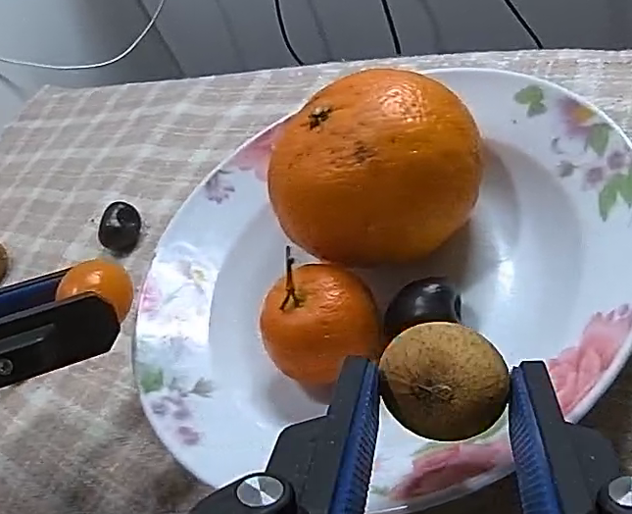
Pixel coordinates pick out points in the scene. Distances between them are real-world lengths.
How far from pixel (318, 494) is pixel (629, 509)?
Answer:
4.4 cm
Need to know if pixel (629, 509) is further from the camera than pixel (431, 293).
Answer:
nope
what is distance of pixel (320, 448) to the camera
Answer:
9.2 cm
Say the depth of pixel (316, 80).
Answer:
33.3 cm
